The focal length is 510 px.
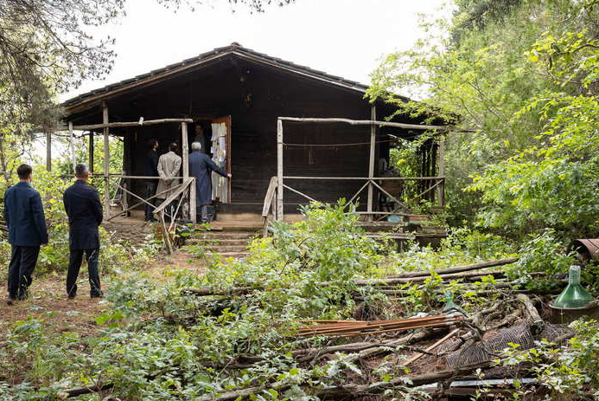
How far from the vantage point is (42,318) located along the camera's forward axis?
4.84 metres

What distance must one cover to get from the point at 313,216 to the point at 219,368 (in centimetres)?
341

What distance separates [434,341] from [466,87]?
9.03 m

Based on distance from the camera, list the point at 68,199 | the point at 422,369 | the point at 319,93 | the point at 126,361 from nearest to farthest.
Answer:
the point at 126,361 → the point at 422,369 → the point at 68,199 → the point at 319,93

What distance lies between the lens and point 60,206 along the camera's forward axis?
9.29 meters

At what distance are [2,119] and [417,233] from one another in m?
9.13

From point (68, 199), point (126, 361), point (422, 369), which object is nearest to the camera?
point (126, 361)

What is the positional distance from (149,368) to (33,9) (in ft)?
12.1

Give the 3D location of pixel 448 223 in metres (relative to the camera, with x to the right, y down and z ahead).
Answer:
(3.97, 0.64, 13.68)

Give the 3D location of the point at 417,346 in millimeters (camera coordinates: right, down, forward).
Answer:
(1048, 1300, 4512)

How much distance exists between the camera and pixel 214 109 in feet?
43.2

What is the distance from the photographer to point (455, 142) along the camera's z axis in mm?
21144

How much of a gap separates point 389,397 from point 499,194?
135 inches

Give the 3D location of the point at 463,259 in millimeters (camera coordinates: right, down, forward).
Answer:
(2434, 880, 7563)

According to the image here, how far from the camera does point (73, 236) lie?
20.6 feet

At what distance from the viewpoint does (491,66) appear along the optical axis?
14.0 m

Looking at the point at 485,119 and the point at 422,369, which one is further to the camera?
the point at 485,119

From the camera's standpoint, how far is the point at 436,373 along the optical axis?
3742 mm

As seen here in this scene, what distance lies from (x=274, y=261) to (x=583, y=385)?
3408 millimetres

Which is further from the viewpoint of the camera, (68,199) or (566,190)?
(68,199)

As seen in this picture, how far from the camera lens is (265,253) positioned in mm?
6376

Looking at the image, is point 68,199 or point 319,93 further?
point 319,93

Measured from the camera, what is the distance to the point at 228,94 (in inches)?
522
